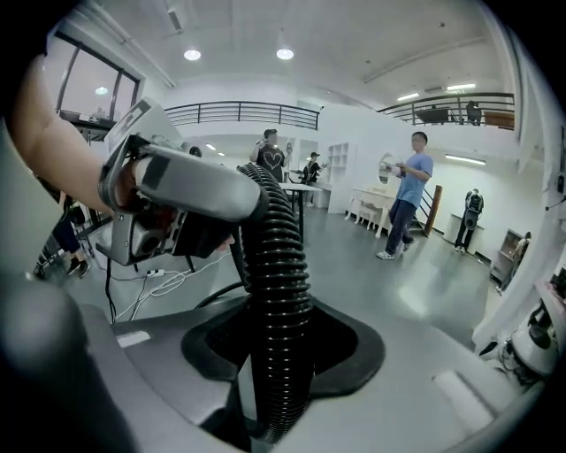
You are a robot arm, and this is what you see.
depth of the point at [330, 296]:
1.0 m
camera-to-point at [383, 172] distance:
2.3 m
the point at [237, 112] depth estimate:
3.7 m
depth at the point at [234, 136]:
4.1 m
depth diff the point at [309, 135] - the point at [238, 201]:
4.5 m
deeper of the point at [177, 237] and the hose at pixel [275, 265]:
the point at [177, 237]
line length the point at [383, 172] to the hose at pixel [275, 265]:
3.2 m
